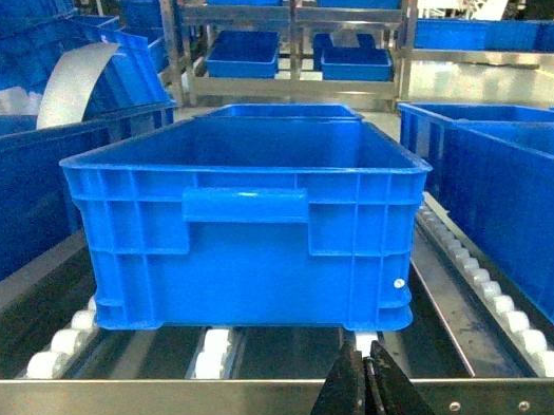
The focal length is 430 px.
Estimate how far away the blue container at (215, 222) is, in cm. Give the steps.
True size ~ 28.9 cm
Opposite edges: (83, 222), (412, 224)
Size in pixels = sqrt((412 - 83)**2 + (224 - 222)**2) = 329 px
Distance = focal length * true size / size in pixels = 430 * 28.9 / 329 = 37.8 cm
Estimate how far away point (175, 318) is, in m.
0.410
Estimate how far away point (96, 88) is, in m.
0.773
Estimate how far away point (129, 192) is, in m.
0.356
